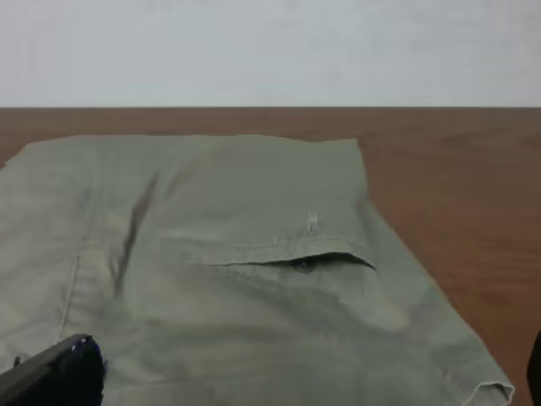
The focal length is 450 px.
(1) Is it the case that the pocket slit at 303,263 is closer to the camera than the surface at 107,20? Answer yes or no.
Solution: yes
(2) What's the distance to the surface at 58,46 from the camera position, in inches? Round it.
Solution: ~23 inches
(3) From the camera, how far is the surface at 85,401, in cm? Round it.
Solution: ~9 centimetres
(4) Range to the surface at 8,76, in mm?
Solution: ~622 millimetres
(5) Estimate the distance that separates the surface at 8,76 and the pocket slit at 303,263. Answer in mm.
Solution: ~554 millimetres
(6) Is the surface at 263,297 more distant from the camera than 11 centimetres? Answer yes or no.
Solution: yes
